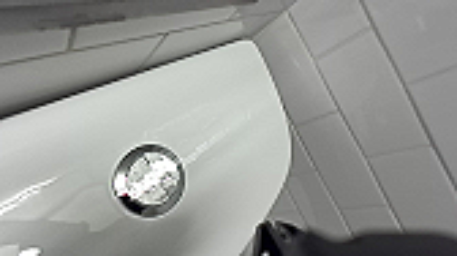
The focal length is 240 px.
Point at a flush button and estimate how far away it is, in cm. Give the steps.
Location: (148, 181)
Endpoints: (125, 157), (173, 205)
Size in the image = √((173 − 125)² + (205 − 157)²) = 68 px
True size ≈ 5.6 cm
Distance from the camera = focal length × true size ÷ size in the image = 240 × 5.6 ÷ 68 = 19.8 cm
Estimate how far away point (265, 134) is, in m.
0.303
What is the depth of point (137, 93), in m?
0.216
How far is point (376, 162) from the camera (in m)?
0.329
